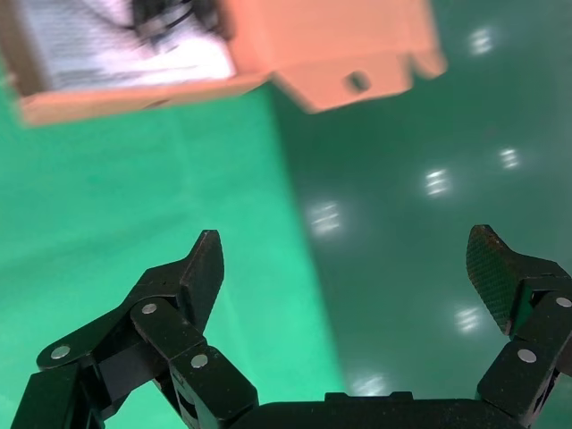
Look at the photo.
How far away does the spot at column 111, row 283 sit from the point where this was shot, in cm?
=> Somewhere near 31.0 cm.
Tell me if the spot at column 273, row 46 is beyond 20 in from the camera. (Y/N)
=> N.
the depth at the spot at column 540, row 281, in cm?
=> Roughly 10.6 cm from the viewpoint.
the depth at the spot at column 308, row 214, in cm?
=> Around 41.4 cm.
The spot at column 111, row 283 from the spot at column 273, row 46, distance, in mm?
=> It comes to 242 mm.
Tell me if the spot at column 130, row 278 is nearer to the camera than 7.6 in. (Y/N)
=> N.
